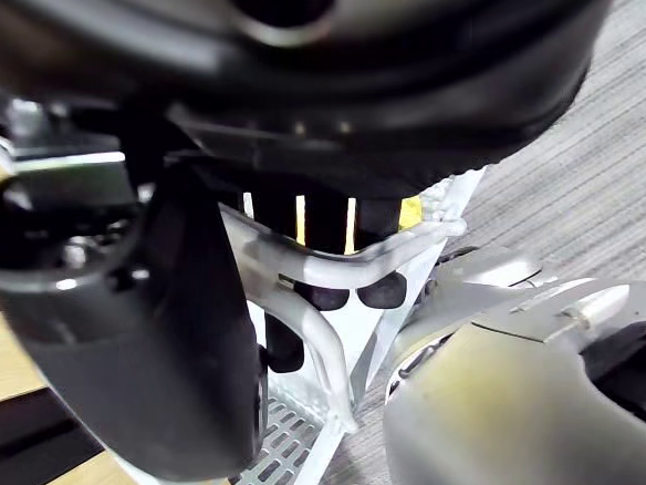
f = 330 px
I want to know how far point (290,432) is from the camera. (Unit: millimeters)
278 mm.
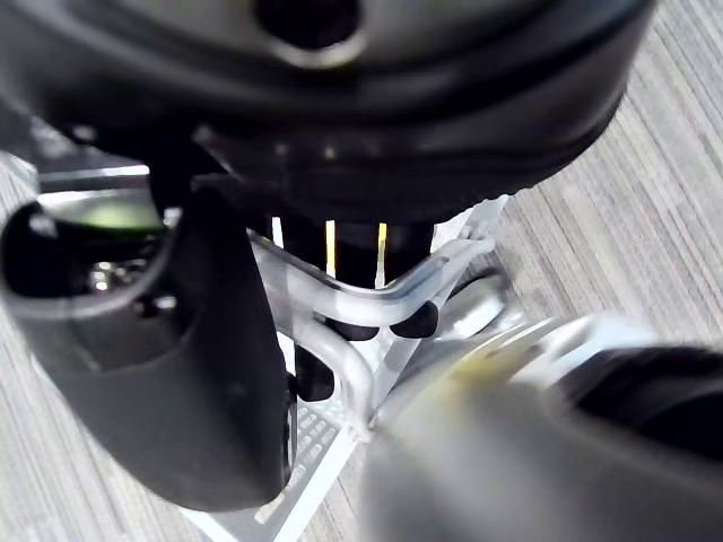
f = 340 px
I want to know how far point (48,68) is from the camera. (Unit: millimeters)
38 mm.
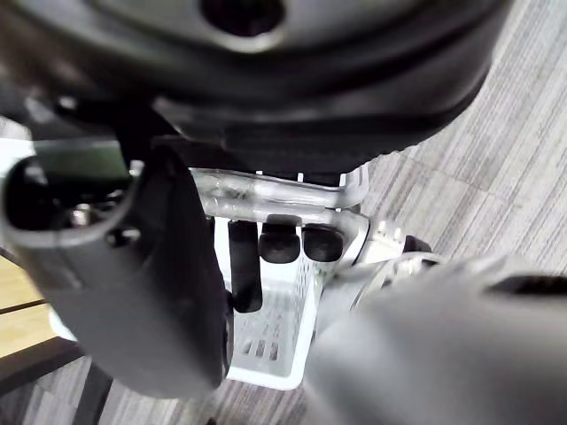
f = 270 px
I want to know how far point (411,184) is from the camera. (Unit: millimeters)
616 mm.
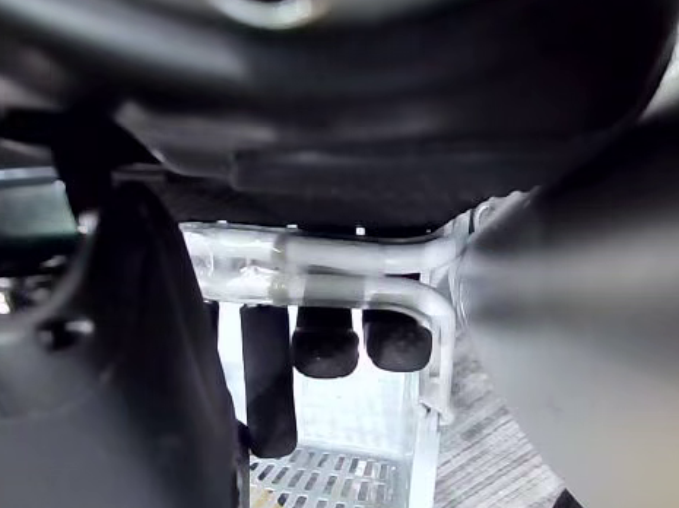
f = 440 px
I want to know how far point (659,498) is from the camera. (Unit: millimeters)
61 mm.
